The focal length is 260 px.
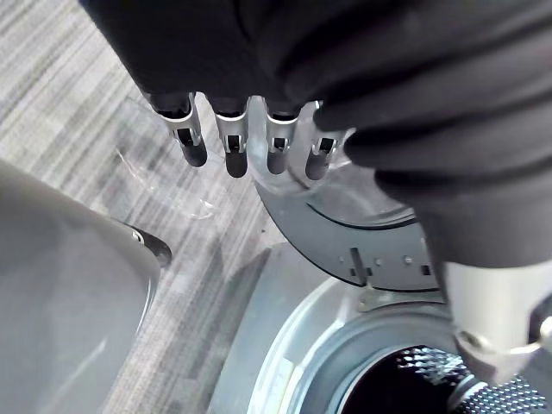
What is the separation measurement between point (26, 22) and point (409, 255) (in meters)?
0.820

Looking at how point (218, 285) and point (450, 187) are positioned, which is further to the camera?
point (218, 285)

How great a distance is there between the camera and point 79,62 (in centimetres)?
54.8

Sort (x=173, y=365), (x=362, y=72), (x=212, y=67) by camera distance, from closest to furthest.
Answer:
(x=362, y=72)
(x=212, y=67)
(x=173, y=365)

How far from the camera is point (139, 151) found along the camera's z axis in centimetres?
56.8

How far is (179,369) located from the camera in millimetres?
539

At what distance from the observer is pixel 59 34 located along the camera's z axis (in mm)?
541

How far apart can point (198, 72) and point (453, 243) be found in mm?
85

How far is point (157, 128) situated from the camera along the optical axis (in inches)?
23.26

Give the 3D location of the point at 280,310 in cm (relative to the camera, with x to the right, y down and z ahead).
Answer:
(-0.3, 17.3, 47.6)

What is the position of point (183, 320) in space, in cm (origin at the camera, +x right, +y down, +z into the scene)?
(-21.0, 22.4, 55.5)

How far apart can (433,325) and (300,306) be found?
0.207 meters

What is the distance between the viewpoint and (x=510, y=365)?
0.102m

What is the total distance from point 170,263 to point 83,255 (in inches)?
16.55

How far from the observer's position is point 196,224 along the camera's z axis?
1.951 feet

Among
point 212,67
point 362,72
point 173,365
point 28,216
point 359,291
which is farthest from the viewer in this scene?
point 173,365

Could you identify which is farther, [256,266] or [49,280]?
[256,266]

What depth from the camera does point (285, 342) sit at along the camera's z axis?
0.419 m

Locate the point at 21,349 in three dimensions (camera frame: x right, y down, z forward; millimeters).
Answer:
(-129, 66, 127)

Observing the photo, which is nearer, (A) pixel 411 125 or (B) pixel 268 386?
(A) pixel 411 125

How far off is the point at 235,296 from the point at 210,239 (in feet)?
0.473

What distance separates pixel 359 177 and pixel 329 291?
0.206 metres

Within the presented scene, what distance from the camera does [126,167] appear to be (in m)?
0.553
